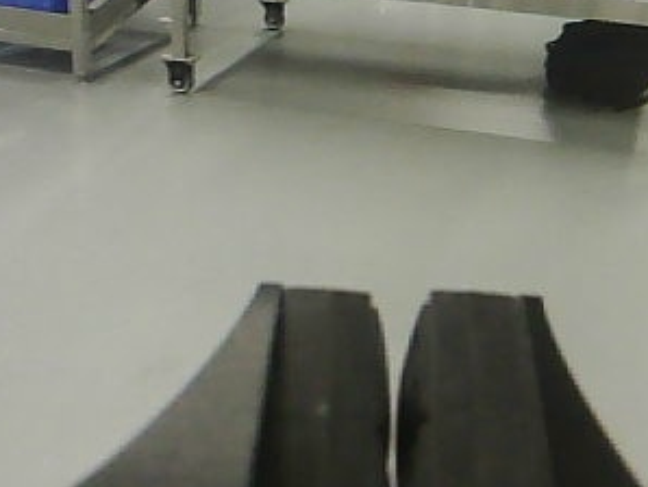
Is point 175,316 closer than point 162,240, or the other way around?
point 175,316

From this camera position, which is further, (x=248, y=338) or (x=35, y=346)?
(x=35, y=346)

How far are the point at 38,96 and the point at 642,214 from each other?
1528mm

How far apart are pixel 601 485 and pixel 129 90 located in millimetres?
2830

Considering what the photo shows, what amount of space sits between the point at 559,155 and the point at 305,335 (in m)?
2.520

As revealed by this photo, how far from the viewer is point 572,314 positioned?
1.918 meters

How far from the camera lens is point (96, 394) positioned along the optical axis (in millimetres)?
1674

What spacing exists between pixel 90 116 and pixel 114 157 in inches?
10.42

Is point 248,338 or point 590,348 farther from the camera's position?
point 590,348

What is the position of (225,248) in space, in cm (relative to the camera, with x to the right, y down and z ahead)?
(-18.8, 0.9, 208.6)

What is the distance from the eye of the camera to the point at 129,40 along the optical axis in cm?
322.2

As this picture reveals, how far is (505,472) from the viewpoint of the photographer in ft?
0.281

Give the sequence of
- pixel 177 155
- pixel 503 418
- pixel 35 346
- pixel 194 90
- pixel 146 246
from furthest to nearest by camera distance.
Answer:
1. pixel 194 90
2. pixel 177 155
3. pixel 146 246
4. pixel 35 346
5. pixel 503 418

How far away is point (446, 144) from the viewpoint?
2.587m

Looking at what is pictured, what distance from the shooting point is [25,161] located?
2.407m

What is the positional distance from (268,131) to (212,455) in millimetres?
2554

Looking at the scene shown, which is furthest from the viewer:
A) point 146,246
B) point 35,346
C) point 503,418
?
point 146,246

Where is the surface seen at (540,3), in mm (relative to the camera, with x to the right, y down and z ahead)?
(523, -578, 2537)

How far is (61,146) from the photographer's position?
2490mm

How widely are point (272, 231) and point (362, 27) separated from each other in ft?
4.806

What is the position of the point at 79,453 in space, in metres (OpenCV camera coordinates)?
(-0.337, 0.287, 1.554)

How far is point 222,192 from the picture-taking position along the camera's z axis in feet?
7.566

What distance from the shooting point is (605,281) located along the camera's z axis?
2026mm
